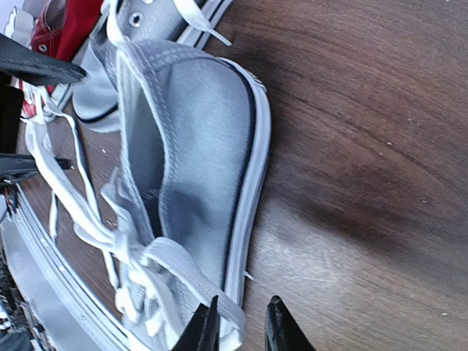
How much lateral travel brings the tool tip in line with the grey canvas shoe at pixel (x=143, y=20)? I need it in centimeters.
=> left: 5.5
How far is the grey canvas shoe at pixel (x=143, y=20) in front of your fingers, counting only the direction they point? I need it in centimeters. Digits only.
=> 7.8
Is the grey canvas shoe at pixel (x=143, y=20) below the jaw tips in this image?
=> no
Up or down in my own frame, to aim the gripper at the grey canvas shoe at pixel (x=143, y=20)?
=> up
